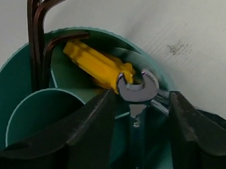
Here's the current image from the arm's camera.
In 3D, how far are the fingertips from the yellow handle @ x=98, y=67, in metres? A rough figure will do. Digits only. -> 0.04
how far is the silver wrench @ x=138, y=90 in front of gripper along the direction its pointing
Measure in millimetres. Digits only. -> 16
